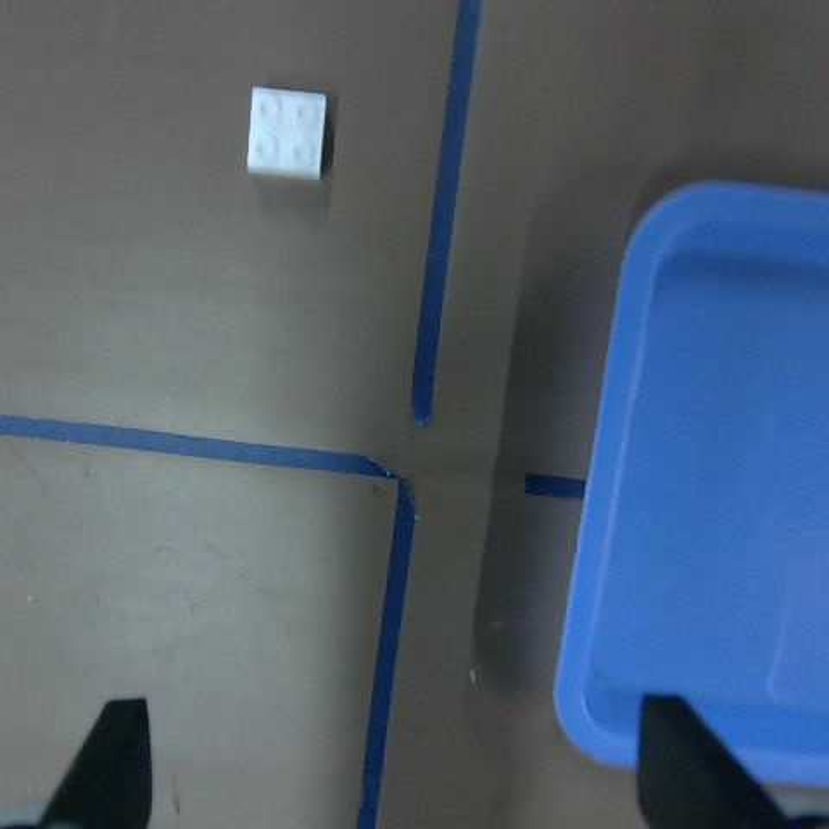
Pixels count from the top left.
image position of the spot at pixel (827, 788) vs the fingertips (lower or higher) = lower
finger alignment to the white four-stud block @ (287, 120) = left: 0.035 m and up: 0.170 m
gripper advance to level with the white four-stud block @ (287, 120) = 0.218 m
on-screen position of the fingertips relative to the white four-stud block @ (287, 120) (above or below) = below
